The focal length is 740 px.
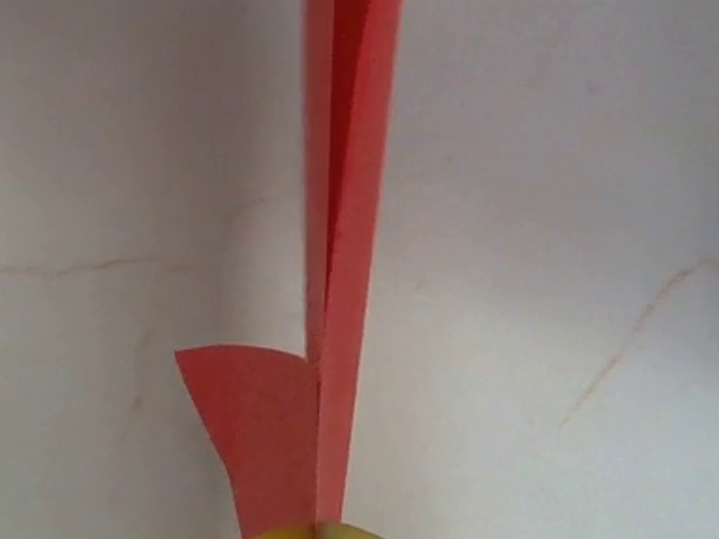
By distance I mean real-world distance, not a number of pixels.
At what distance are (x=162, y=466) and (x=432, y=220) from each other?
0.096m

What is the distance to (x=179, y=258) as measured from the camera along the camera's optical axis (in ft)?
0.588

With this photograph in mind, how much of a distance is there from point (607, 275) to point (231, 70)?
0.125 metres

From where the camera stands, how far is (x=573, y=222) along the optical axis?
0.222 metres

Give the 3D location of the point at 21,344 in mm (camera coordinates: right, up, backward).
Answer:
(-78, -17, -165)

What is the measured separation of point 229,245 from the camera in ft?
0.603

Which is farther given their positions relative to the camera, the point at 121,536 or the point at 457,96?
the point at 457,96

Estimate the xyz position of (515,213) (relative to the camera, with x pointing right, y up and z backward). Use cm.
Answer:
(4.4, 1.6, -21.5)

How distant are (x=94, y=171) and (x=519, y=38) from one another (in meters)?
0.124

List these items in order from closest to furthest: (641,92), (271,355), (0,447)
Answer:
(0,447) → (271,355) → (641,92)

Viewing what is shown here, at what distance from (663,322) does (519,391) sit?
55 mm

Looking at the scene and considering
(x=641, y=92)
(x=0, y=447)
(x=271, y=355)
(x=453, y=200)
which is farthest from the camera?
(x=641, y=92)

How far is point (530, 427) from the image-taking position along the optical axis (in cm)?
21.6

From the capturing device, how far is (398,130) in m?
0.201

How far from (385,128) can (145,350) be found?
8.5 cm

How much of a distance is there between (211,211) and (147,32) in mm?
45

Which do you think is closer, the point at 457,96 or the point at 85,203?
the point at 85,203

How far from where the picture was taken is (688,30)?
0.239 meters

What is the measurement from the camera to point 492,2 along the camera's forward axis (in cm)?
21.3

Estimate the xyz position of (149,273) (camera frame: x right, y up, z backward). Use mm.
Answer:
(-51, -1, -176)

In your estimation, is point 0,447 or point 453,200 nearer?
point 0,447

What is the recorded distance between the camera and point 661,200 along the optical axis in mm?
234

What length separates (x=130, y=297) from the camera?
6.87 inches
